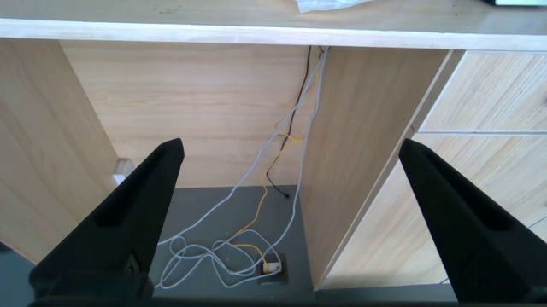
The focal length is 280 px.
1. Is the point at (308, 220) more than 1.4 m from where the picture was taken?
no
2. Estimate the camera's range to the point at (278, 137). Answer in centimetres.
111.8 cm
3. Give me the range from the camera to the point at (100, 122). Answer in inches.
40.3 in
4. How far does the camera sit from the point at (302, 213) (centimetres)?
126.4 cm
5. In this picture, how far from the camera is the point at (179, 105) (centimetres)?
99.0 cm
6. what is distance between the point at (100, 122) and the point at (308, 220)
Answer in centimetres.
85.4 cm
